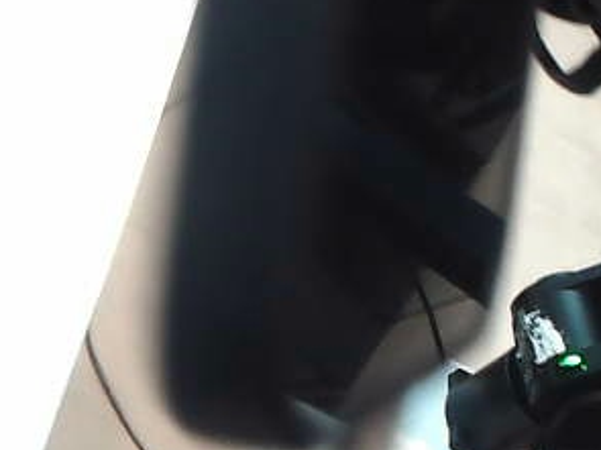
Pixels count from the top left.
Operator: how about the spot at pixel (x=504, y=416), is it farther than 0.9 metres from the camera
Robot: no
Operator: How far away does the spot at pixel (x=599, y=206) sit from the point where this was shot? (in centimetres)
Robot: 227.8
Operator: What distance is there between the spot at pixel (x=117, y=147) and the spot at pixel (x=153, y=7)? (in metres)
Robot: 0.137
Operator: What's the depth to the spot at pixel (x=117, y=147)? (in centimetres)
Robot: 54.9
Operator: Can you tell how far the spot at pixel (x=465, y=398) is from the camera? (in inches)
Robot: 22.0
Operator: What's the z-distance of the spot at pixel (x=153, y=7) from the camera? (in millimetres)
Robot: 639
